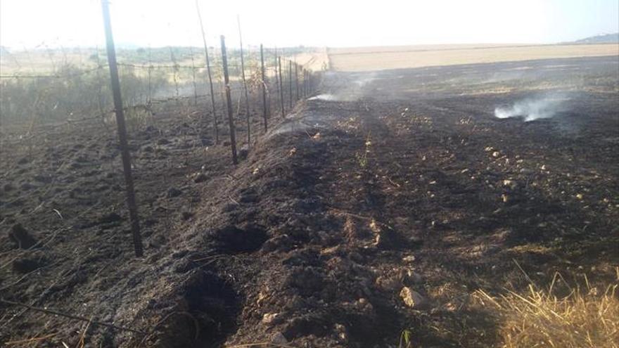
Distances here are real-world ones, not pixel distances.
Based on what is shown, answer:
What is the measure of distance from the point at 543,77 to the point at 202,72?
1968 centimetres

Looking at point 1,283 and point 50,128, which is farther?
point 50,128

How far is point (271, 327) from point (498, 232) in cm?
270

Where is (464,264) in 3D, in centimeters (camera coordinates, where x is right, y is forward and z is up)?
(132, 436, -77)

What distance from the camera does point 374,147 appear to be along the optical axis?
9328 millimetres

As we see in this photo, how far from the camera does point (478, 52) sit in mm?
64188

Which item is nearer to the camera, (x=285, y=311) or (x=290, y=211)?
(x=285, y=311)

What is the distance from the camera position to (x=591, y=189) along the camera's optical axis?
19.8ft

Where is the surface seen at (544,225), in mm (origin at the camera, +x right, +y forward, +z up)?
(2311, 5062, -506)

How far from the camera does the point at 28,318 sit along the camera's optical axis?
3.93 m

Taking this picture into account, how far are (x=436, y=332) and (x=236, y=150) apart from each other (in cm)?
716

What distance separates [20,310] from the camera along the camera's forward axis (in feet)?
13.5

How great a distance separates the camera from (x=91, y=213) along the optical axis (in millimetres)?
6449

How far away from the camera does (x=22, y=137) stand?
1116 centimetres

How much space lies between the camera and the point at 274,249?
4.64 metres

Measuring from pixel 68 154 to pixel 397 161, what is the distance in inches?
257

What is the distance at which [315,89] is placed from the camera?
27000mm

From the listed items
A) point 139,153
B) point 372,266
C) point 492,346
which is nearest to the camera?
point 492,346

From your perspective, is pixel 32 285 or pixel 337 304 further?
pixel 32 285

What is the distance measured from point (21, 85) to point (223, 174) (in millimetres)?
11769

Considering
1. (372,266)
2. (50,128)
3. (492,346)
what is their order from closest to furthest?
(492,346)
(372,266)
(50,128)

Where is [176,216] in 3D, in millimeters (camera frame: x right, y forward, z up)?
(-1609, 6238, -512)

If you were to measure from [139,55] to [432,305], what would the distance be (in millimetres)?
37601
